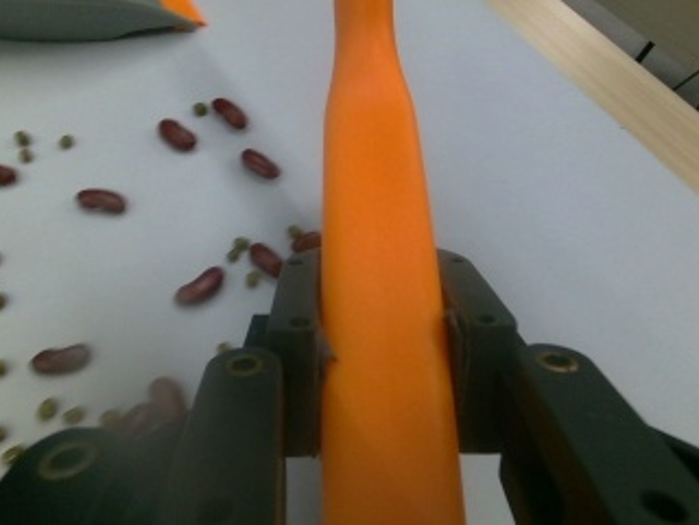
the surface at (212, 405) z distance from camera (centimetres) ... 6
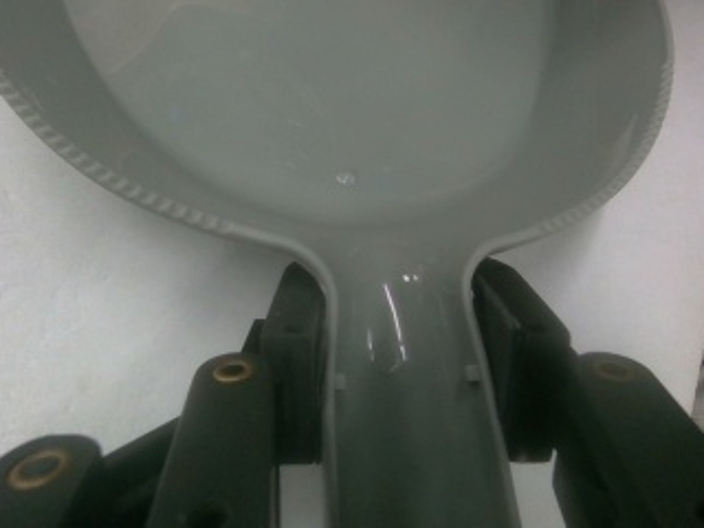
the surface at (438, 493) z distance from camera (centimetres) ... 7
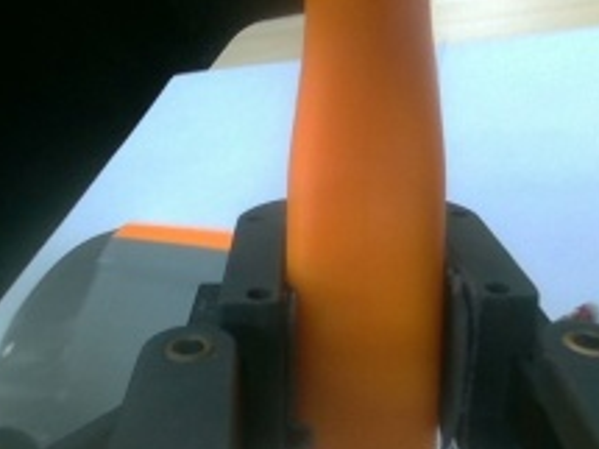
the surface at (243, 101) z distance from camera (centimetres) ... 45
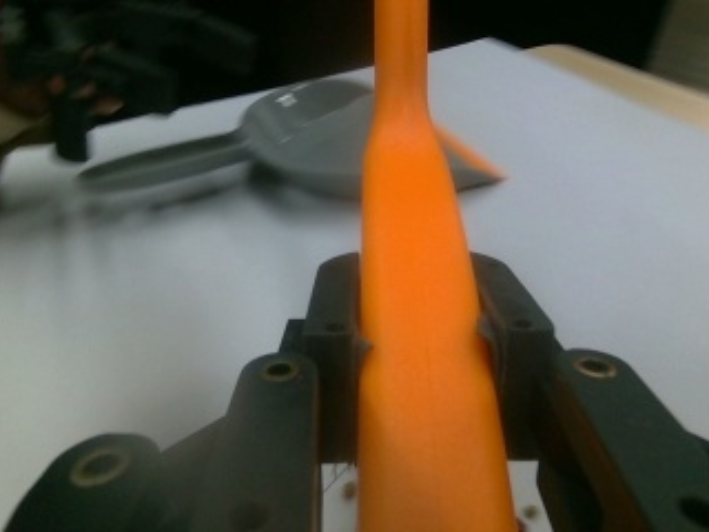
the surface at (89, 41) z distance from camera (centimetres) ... 24
